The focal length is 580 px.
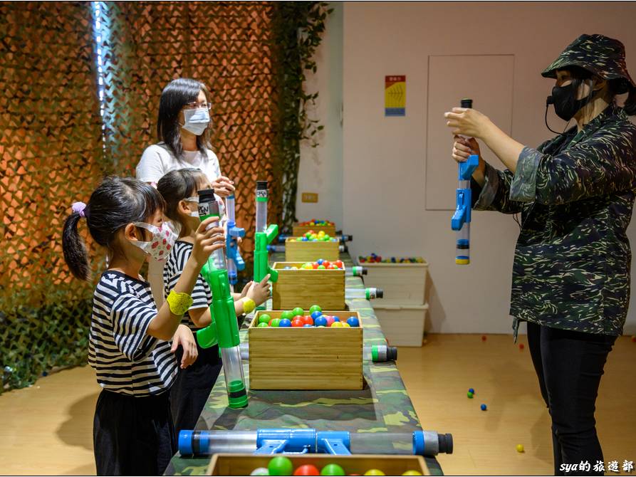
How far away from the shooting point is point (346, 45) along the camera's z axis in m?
4.62

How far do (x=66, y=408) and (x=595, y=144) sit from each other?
3.01m

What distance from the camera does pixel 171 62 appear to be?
4.33 m

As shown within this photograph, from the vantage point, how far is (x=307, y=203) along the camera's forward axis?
4.99m

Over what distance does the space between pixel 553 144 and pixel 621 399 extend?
2.16m

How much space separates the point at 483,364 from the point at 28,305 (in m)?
3.05

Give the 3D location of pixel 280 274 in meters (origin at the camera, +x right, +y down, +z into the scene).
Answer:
(-0.14, 0.13, 2.13)

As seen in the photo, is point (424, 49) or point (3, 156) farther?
point (424, 49)

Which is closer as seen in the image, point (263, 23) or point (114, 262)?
point (114, 262)

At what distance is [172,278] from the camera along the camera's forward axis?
1.86m

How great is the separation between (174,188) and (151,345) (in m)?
0.72

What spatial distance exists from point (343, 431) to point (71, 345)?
3.29m

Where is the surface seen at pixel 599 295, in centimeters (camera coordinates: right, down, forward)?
(80, 16, 166)

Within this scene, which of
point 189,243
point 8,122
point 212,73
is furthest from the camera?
point 212,73

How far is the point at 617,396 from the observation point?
3.40 meters

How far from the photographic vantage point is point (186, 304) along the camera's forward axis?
4.35ft

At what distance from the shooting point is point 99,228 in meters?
1.55

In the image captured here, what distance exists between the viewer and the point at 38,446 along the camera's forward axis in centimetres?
284

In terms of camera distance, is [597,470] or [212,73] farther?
[212,73]

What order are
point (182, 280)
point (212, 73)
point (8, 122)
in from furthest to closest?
1. point (212, 73)
2. point (8, 122)
3. point (182, 280)

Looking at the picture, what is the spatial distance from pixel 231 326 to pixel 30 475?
5.85 ft

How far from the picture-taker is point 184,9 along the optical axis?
14.3 ft

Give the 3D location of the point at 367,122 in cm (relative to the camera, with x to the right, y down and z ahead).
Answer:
(39, -93, 471)
